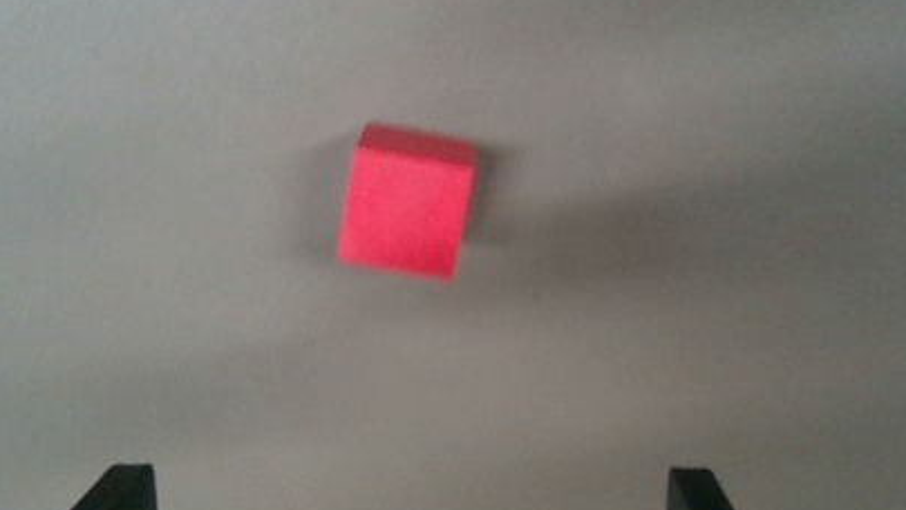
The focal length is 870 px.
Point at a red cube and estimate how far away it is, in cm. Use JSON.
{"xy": [408, 186], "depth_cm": 26.1}
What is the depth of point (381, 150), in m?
0.26
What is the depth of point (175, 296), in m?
0.30
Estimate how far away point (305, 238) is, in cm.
29.6
